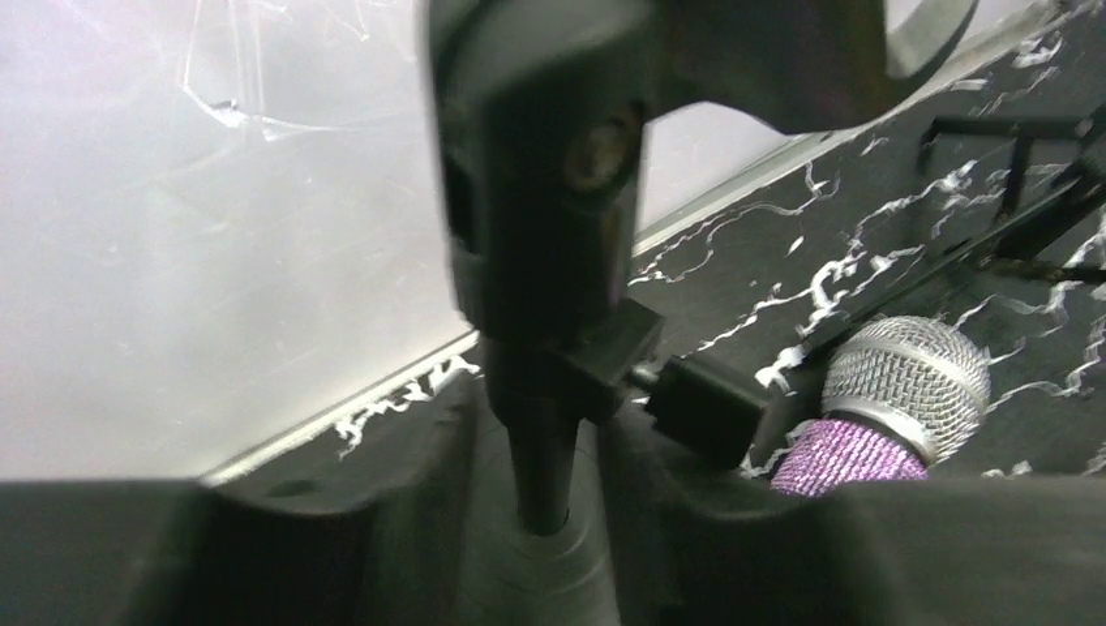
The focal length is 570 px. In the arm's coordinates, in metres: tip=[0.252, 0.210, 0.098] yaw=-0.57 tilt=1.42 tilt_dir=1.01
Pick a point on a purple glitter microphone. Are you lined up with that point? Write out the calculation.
Purple glitter microphone: at (908, 381)
Where the gripper would land if lowered straight down: (533, 385)
Error right in the picture: about 0.125 m
Error up in the picture: about 0.017 m
Picture right, in the arm's axes = (cos(yaw), sin(yaw)) = (cos(-0.57), sin(-0.57)) = (0.842, -0.540)
Picture up, in the arm's axes = (-sin(yaw), cos(yaw)) = (0.540, 0.842)
Move = error right * picture right + error up * picture up = 0.125 * (0.842, -0.540) + 0.017 * (0.540, 0.842) = (0.114, -0.053) m
Goal = tip + move = (0.252, 0.210) + (0.114, -0.053) = (0.366, 0.157) m
Distance to move = sqrt(0.114^2 + (-0.053)^2) = 0.126 m
Lined up (within 0.02 m)? 0.126 >= 0.02, so no
